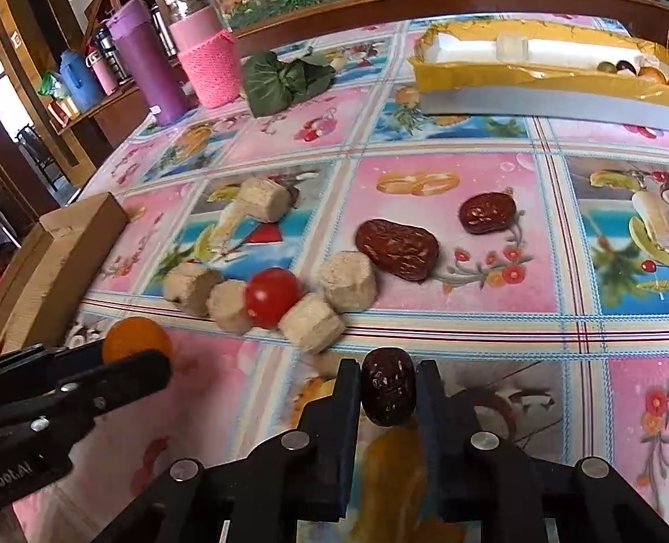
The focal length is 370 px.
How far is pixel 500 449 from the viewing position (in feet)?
0.23

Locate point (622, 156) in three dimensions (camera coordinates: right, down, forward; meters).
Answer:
(0.198, -0.083, 0.188)

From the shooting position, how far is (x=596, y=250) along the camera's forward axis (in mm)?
154

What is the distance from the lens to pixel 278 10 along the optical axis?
1101 millimetres

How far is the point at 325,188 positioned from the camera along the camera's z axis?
0.25m

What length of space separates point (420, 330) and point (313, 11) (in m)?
1.27

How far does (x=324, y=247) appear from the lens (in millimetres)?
216

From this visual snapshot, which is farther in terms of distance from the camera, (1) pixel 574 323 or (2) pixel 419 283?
(2) pixel 419 283

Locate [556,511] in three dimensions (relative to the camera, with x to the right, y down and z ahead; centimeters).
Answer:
(4.7, 5.4, 5.7)

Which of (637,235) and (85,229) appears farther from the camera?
(85,229)

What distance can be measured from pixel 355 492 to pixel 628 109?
315 millimetres

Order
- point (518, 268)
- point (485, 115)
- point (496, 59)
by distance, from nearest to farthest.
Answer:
1. point (518, 268)
2. point (485, 115)
3. point (496, 59)

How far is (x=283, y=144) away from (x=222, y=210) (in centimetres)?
8.6

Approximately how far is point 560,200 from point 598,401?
0.403 ft

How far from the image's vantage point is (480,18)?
0.39m

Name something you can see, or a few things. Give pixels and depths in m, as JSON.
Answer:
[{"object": "cherry tomato", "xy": [271, 296], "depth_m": 0.172}, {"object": "yellow-lined tray", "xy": [568, 100], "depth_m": 0.214}, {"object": "dried red date", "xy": [387, 385], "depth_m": 0.120}, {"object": "patterned tablecloth", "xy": [657, 281], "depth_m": 0.130}]

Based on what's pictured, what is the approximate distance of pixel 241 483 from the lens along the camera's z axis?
0.07m

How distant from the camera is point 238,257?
0.772ft
